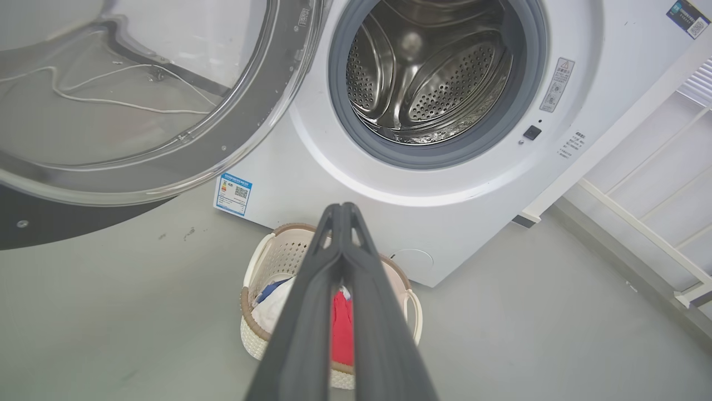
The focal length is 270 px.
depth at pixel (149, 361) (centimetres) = 41.8
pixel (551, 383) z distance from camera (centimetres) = 69.7
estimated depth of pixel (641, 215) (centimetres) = 137.4
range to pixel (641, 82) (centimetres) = 38.9
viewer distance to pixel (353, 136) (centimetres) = 51.8
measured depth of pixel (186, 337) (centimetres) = 46.3
